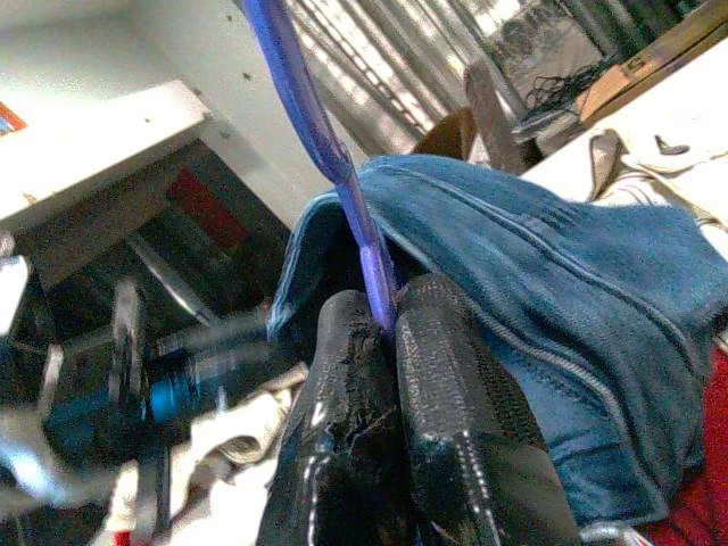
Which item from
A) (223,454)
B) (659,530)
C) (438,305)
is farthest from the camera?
(223,454)

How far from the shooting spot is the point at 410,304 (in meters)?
0.080

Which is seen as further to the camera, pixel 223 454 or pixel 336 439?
pixel 223 454

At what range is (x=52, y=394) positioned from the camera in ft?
0.575

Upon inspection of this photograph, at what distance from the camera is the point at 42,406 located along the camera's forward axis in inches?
6.78

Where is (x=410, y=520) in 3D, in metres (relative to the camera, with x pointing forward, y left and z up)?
(0.060, -0.006, -0.033)

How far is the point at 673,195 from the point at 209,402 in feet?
1.032

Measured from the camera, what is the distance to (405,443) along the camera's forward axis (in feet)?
0.205

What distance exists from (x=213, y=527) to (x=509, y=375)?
41.7 centimetres

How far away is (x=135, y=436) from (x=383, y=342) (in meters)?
0.156

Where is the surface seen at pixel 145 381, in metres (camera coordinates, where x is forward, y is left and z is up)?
(0.191, 0.090, -0.047)

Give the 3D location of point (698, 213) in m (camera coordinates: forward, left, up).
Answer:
(0.288, -0.210, 0.034)

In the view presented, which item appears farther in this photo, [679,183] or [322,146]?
[679,183]

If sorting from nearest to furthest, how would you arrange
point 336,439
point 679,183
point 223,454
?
1. point 336,439
2. point 679,183
3. point 223,454

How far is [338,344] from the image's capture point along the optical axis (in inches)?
2.80

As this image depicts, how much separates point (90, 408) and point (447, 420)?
172 mm

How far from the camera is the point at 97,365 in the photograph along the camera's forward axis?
0.186m

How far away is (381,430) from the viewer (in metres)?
0.061

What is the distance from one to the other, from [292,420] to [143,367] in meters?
0.157

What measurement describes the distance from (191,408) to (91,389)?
1.52 inches

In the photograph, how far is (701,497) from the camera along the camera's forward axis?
0.627 feet

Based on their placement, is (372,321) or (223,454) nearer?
(372,321)

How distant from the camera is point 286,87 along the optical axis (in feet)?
0.213
